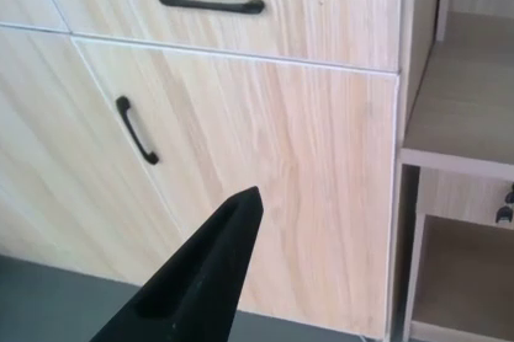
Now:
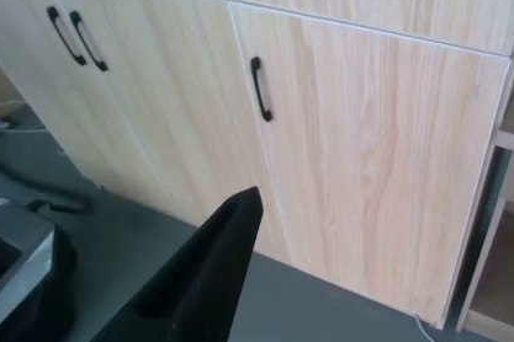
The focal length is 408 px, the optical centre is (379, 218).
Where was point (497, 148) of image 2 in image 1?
[404, 165]
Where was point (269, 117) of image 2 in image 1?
[154, 160]
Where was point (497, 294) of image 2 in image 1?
[436, 303]
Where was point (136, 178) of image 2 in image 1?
[20, 238]
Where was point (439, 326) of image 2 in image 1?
[385, 341]
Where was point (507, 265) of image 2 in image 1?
[443, 267]
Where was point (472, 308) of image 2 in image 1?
[415, 319]
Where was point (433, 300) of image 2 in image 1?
[373, 319]
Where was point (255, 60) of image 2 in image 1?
[122, 100]
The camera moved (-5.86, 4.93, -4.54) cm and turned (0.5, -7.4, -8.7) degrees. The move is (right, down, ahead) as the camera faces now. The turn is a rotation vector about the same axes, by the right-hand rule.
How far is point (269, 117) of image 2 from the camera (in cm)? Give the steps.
In image 1: (154, 160)
Lens distortion: small
Without the rotation = (154, 160) rotated by (-0.5, 7.4, 8.7) degrees = (229, 139)
Parallax in x = 229 − 269 = -40 px
Pixels from centre = 229 − 379 = -150 px
Depth = (focal length × move right − pixels from centre × move ahead) ÷ parallax = (408 × (-5.86) − (-150) × (-4.54)) ÷ (-40) = (-2390.88 − 681) ÷ (-40) = -3071.88 ÷ (-40) = 76.8 cm
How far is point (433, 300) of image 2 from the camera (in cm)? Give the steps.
In image 1: (373, 319)
Lens distortion: small
Without the rotation = (373, 319) rotated by (-0.5, 7.4, 8.7) degrees = (410, 325)
Parallax in y = 325 − 300 = 25 px
Pixels from centre = 325 − 218 = 107 px
Depth = (focal length × move down − pixels from centre × move ahead) ÷ parallax = (408 × 4.93 − 107 × (-4.54)) ÷ 25 = (2011.44 − (-485.78)) ÷ 25 = 2497.22 ÷ 25 = 99.9 cm
